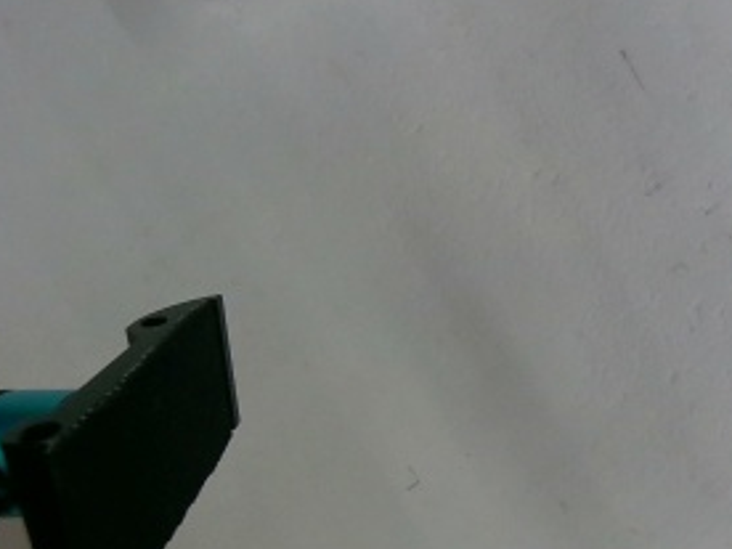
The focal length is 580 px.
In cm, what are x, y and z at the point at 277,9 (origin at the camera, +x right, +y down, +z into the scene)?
(-2.8, -8.4, 18.9)

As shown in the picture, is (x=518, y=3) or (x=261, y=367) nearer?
(x=518, y=3)

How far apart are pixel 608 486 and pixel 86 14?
0.23 meters

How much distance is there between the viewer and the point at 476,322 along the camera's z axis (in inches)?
7.47

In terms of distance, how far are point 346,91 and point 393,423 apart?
111mm

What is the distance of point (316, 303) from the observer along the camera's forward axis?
196 mm

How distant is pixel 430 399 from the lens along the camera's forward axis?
194mm

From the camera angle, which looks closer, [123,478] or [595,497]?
[123,478]

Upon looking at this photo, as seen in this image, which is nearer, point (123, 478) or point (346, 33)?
point (123, 478)

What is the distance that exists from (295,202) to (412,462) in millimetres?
96

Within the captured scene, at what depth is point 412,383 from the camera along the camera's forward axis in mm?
194

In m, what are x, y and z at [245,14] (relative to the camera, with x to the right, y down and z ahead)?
(-0.038, -0.083, 0.190)

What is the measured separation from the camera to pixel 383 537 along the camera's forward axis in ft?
0.66

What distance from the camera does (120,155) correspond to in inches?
7.84

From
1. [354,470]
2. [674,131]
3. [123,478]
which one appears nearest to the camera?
[123,478]

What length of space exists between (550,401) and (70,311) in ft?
0.54

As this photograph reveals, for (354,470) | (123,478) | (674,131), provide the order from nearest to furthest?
(123,478) → (674,131) → (354,470)

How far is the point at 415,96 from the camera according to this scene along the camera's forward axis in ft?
0.61

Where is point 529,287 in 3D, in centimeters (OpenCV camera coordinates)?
(5.4, 0.4, 18.7)

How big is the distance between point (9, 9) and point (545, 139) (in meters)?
0.18

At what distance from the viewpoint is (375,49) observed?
186 millimetres

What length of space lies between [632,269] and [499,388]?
0.06m

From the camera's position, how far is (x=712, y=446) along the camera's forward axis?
18.3 cm
